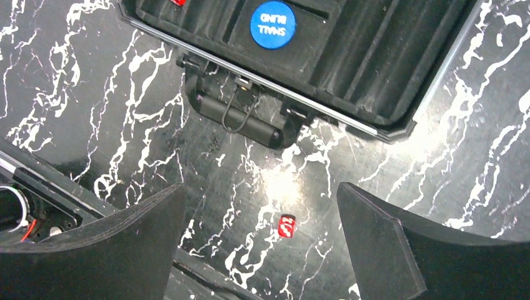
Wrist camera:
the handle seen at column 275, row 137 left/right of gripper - Right.
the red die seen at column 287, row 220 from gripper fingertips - 0.177 meters.
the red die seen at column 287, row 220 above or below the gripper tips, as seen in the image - Below.
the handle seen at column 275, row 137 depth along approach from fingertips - 0.116 meters.
